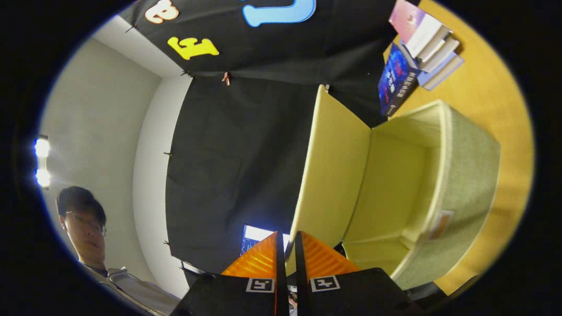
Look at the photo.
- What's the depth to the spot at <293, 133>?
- 106.8 cm
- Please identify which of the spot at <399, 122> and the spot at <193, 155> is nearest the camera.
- the spot at <399, 122>
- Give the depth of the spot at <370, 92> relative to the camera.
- 85.3 cm
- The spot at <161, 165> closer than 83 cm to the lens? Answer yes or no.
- no
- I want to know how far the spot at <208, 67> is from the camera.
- 100.9 cm
